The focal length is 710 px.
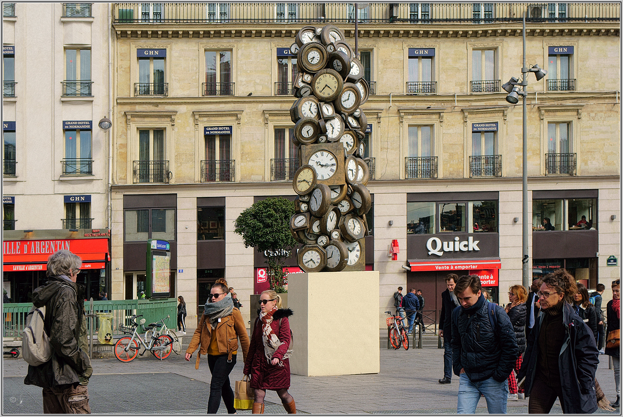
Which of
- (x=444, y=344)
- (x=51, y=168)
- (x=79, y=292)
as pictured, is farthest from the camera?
(x=51, y=168)

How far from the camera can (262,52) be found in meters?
33.3

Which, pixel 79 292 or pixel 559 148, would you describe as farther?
pixel 559 148

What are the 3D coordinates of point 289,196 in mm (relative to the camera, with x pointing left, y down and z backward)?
(999, -557, -32719)

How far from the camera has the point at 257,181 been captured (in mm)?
32781

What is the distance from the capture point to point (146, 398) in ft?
34.6

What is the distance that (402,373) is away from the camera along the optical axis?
13875mm

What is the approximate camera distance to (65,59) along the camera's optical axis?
3272cm

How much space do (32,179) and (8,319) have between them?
597 inches

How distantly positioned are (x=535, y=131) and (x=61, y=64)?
72.0 feet

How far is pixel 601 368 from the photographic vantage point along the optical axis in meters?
15.1

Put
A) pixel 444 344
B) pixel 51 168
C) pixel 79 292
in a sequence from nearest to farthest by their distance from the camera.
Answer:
pixel 79 292, pixel 444 344, pixel 51 168

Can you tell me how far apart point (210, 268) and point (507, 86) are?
15.2 metres

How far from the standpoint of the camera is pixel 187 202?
107ft

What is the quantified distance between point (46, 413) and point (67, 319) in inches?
35.3

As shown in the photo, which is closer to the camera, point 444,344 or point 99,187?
point 444,344

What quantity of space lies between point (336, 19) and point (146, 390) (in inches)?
1016

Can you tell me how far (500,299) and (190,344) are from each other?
26.1m

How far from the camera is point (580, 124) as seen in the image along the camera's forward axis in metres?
33.2

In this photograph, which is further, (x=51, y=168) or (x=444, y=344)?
(x=51, y=168)

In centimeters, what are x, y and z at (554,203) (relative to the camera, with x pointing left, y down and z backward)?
(-1130, -24, -3316)

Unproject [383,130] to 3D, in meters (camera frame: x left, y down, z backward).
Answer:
(-3.32, -3.63, -33.12)

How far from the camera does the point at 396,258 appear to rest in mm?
32625
